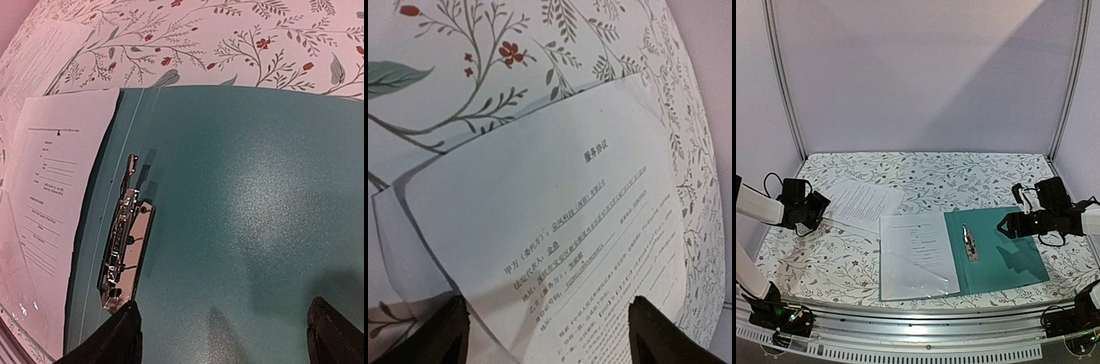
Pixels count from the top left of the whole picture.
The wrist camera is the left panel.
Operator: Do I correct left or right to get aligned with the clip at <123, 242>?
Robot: left
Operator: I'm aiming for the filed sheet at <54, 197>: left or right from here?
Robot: Left, as far as I can tell.
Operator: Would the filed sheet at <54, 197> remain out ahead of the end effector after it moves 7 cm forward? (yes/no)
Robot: yes
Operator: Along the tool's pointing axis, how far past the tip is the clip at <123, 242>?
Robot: 0.083 m along the approach axis.
